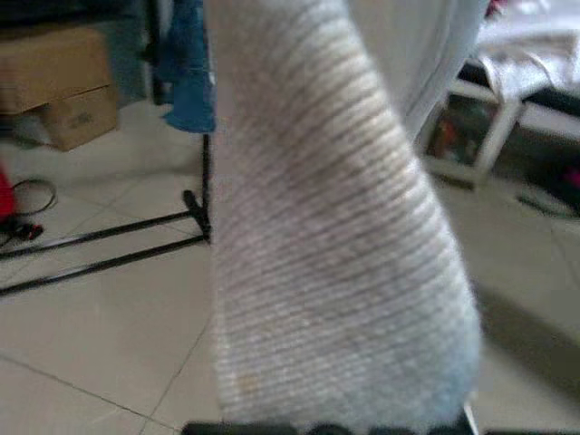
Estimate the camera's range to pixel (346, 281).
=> about 7.9 centimetres
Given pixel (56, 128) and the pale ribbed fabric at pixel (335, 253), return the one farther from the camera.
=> pixel (56, 128)
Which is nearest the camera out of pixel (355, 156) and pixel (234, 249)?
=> pixel (355, 156)
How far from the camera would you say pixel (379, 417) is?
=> about 8.2 centimetres
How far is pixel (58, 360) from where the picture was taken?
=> about 78.7 centimetres
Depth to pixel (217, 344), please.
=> about 10.0 centimetres
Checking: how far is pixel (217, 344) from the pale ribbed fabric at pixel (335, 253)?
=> about 4.5 centimetres
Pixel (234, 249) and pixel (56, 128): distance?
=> about 147.8 centimetres
